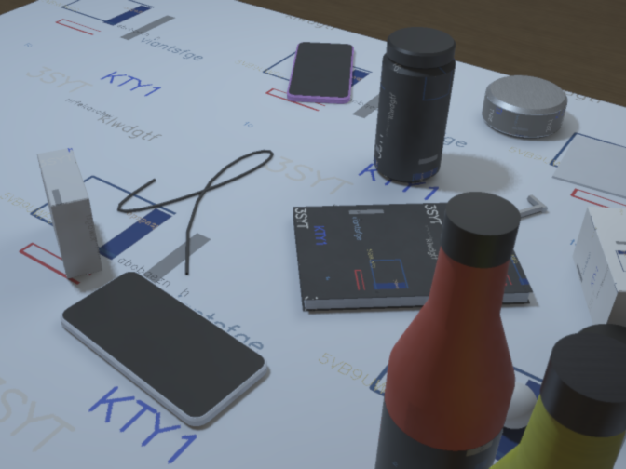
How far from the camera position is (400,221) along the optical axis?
674mm

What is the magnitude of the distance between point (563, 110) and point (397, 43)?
23.1 centimetres

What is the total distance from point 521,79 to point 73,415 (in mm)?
592

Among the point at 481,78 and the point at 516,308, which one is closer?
the point at 516,308

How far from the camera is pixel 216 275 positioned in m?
0.63

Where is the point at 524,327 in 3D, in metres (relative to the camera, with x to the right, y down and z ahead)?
(0.162, 0.071, 0.594)

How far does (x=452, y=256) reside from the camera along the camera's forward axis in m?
0.32

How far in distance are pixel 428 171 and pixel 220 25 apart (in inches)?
17.48

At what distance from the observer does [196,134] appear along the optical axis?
0.81 metres

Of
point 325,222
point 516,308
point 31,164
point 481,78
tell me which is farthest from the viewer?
point 481,78

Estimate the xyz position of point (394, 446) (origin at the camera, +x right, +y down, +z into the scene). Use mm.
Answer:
(40, 105, 382)

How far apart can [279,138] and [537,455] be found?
1.901 feet

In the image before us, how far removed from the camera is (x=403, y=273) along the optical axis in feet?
2.03

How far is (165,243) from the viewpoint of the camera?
2.173 feet

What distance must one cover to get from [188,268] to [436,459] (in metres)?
0.32

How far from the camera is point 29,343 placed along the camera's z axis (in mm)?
563

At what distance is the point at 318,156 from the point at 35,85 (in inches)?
14.25

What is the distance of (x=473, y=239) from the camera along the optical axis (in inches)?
12.04

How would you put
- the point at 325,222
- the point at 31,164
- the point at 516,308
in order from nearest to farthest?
the point at 516,308 → the point at 325,222 → the point at 31,164

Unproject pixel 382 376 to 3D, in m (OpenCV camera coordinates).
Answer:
(0.049, 0.101, 0.550)

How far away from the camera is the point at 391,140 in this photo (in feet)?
2.36

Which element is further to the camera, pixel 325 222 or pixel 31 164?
pixel 31 164
